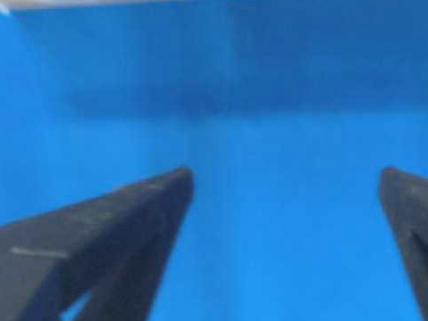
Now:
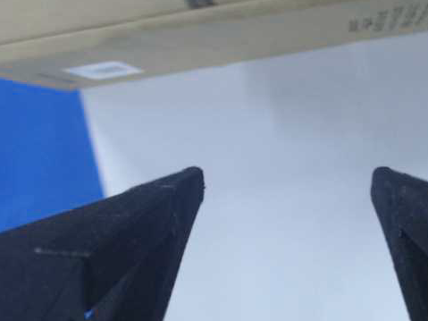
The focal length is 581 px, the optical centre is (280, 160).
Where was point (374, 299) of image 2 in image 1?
out of view
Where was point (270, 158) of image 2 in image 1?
out of view
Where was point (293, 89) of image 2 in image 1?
out of view
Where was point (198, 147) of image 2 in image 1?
out of view
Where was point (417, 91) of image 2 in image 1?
out of view
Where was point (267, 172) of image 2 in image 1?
out of view
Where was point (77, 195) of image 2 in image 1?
out of view
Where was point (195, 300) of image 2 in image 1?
out of view
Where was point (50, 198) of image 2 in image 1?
out of view
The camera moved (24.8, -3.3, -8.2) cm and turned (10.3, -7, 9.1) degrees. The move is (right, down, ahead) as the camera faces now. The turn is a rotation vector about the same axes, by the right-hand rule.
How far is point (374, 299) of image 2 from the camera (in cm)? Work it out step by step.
In image 1: out of view, so can't triangulate
Depth by eye ≈ 31.0 cm
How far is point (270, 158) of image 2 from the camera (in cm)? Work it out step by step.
In image 1: out of view, so can't triangulate
Depth by eye ≈ 31.2 cm
